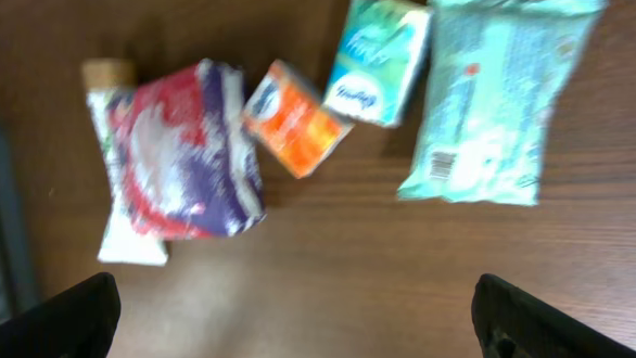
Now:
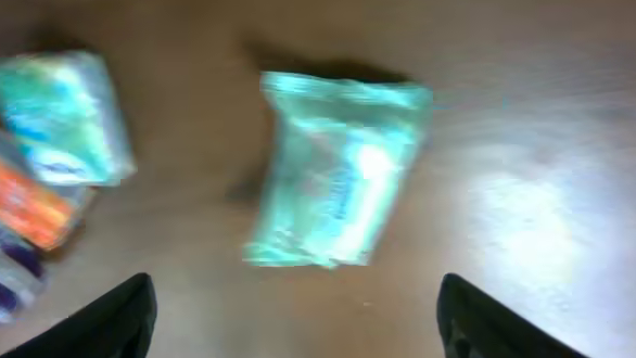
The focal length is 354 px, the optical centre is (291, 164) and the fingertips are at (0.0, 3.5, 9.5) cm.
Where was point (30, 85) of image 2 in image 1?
[377, 19]
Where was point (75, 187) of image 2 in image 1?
[348, 118]
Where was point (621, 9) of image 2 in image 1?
out of view
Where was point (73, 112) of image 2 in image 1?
[399, 50]
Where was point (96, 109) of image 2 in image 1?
[419, 53]
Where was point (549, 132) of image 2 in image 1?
out of view
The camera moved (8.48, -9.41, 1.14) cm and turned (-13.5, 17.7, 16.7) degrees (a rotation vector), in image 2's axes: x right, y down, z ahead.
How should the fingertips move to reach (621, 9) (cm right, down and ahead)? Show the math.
Same point in image 1: out of view, so can't triangulate
Depth by eye: about 16.9 cm
Right of the camera: about 15.9 cm
Down from the camera: about -7.5 cm
Offset = (right, down, depth) - fingertips = (15.9, -7.5, 16.9) - (0.0, 3.5, 9.5) = (15.9, -11.0, 7.4) cm
Between the fingers? no
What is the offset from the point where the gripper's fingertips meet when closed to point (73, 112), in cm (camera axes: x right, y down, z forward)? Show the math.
Same point in image 1: (399, 50)
Lens distortion: small
Without the rotation = (399, 50) rotated by (13.5, -17.7, -16.7) degrees = (240, -59)
Disparity in y = -59 - 112 = -171 px
Pixels from centre = -59 - 164 = -223 px
Depth = (focal length * move down - pixels from centre * move ahead) / disparity = (354 * (-9.41) - (-223) * 1.14) / (-171) = (-3331.14 - (-254.22)) / (-171) = -3076.92 / (-171) = 18.0 cm
Right of the camera = (x - centre x) * depth / focal length = (73 - 291) * 18.0 / 354 = -11.1 cm
Down from the camera = (y - centre y) * depth / focal length = (112 - 164) * 18.0 / 354 = -2.6 cm
Offset = (right, down, depth) - fingertips = (-11.1, -2.6, 18.0) - (0.0, 3.5, 9.5) = (-11.1, -6.1, 8.5) cm
Between the fingers? no
